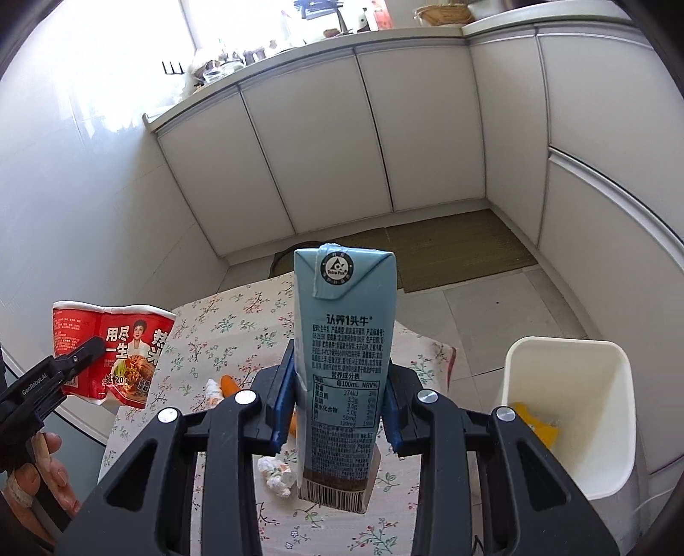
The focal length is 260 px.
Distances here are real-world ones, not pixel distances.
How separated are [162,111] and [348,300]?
47.62 inches

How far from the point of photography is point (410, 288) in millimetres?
778

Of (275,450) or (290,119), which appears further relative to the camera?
(290,119)

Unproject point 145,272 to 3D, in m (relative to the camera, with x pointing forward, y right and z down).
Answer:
(0.689, -0.620, -0.036)

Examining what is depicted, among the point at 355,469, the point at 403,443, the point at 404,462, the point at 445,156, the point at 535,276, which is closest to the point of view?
the point at 403,443

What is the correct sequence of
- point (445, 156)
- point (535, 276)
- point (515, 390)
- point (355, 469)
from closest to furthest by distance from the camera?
point (355, 469) → point (515, 390) → point (535, 276) → point (445, 156)

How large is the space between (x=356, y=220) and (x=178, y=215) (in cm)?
71.8

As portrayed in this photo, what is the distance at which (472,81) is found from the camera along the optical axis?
61.2 cm

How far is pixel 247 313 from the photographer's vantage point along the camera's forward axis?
0.474 m

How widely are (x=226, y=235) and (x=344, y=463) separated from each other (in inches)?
43.79

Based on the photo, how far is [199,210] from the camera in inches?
37.75

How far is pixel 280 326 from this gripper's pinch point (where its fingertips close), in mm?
317

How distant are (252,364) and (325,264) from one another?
0.358 metres

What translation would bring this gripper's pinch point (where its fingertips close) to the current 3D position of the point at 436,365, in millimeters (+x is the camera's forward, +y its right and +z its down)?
(197, 133, 74)

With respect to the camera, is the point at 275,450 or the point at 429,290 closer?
the point at 275,450

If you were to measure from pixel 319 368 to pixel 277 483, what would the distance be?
0.792 ft

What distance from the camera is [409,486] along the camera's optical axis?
206 millimetres

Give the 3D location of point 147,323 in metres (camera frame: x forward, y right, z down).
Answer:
(0.168, -0.150, 0.032)

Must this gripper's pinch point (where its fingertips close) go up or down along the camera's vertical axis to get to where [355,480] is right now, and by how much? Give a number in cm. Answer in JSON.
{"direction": "down", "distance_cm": 4.0}

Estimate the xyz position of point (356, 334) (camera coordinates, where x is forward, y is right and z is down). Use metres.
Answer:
(0.081, 0.006, 0.016)

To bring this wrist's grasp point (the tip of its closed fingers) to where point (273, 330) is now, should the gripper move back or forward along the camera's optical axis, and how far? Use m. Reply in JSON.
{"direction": "forward", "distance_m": 0.297}

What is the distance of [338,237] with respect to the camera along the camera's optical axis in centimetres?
108.3

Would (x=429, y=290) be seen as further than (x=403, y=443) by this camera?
Yes

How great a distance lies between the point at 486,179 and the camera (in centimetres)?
85.5

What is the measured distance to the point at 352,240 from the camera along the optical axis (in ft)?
3.467

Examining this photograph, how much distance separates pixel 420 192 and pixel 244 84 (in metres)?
0.745

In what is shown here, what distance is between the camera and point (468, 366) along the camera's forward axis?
1.772 ft
